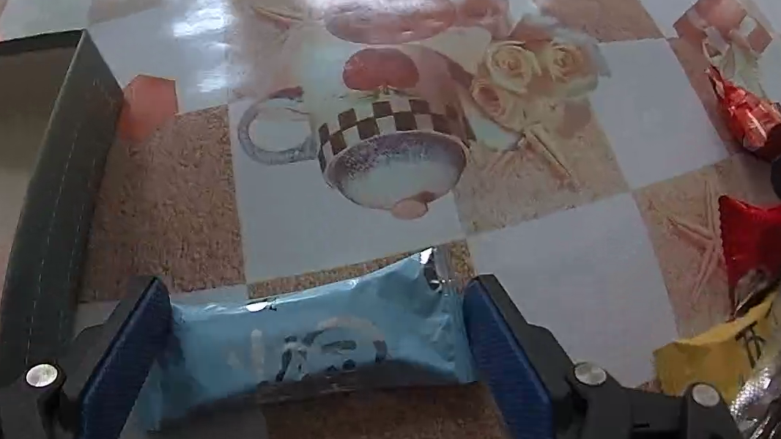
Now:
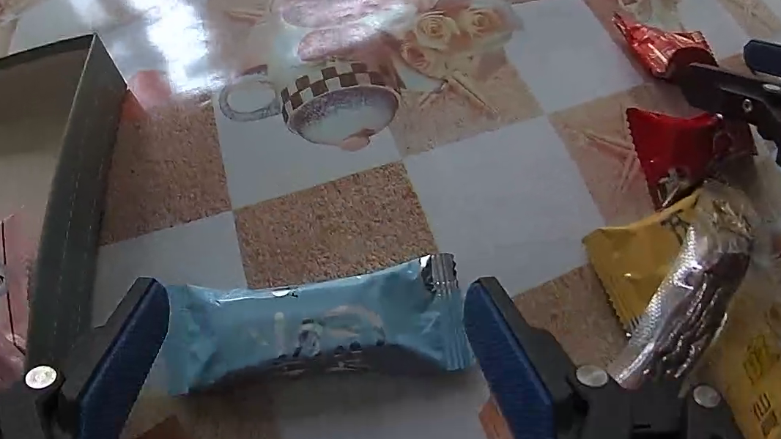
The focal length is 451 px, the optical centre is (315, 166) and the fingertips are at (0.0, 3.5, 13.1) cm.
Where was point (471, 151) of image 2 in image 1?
[548, 232]
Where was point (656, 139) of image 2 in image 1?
[743, 233]
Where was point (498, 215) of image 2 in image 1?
[571, 317]
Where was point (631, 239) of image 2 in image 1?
[705, 355]
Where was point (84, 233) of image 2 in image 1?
[61, 280]
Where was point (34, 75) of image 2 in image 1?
[14, 71]
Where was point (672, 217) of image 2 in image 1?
[747, 330]
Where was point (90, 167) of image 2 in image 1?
[71, 197]
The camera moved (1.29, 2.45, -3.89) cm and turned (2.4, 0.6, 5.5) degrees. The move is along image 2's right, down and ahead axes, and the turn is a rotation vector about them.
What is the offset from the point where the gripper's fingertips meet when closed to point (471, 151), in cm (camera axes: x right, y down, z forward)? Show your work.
In image 1: (548, 232)
Lens distortion: too large to triangulate
Depth by eye: about 16.3 cm
Right of the camera: about 5.9 cm
Down from the camera: about -0.6 cm
From the fingertips = (right, down, depth) - fingertips = (5.9, -0.6, 16.3) - (0.0, 3.5, 13.1) = (5.9, -4.1, 3.2) cm
Between the fingers? no
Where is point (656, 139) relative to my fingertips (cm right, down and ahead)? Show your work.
In image 1: (743, 233)
Lens distortion: too large to triangulate
Depth by eye: about 13.7 cm
Right of the camera: about 13.2 cm
Down from the camera: about -1.0 cm
From the fingertips = (right, down, depth) - fingertips = (13.2, -1.0, 13.7) - (0.0, 3.5, 13.1) = (13.2, -4.5, 0.6) cm
Between the fingers? no
